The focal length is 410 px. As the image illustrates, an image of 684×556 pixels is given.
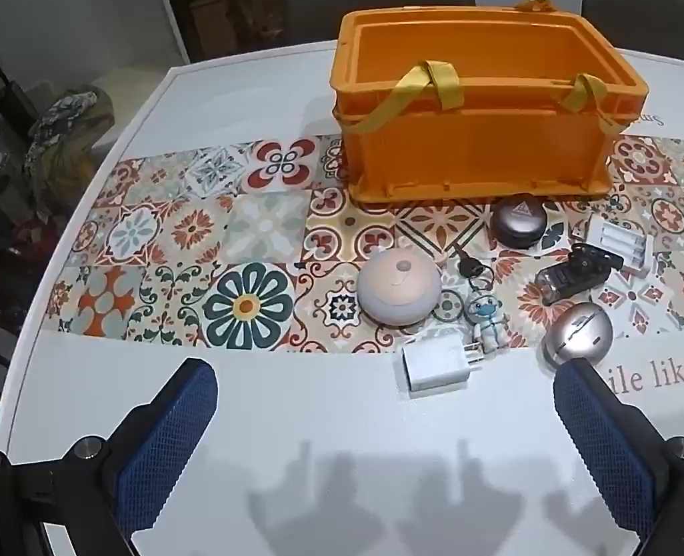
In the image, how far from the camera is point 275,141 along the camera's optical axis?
20.37 inches

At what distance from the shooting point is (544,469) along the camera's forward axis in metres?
0.261

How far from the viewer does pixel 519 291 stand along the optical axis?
13.55 inches

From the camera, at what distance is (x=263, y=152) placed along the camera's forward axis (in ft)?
1.665

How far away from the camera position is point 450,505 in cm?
26.2

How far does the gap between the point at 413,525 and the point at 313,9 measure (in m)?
0.812

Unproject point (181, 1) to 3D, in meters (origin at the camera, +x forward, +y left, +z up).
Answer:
(1.002, 0.532, 0.844)

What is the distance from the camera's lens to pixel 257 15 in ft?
3.635

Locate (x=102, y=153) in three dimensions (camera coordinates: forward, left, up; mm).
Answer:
(1110, 779, 378)

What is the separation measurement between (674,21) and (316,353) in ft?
3.035

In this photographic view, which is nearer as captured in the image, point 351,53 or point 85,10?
point 351,53

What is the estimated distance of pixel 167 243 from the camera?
446 millimetres

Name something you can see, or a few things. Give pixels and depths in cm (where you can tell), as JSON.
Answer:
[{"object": "white charger", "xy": [435, 362], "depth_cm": 30.1}, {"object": "white battery holder", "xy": [623, 245]}, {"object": "black gadget", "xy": [577, 273], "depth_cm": 31.6}, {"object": "orange crate", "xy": [483, 140], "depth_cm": 34.6}, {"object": "dark round case", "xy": [518, 223], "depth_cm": 35.5}, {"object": "silver egg-shaped case", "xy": [579, 335], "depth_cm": 28.1}]

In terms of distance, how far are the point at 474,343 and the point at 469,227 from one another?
0.410 feet

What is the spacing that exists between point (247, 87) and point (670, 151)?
0.662 m

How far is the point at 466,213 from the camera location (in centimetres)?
40.1

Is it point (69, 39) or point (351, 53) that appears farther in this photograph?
point (69, 39)

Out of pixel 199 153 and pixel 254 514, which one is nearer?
pixel 254 514
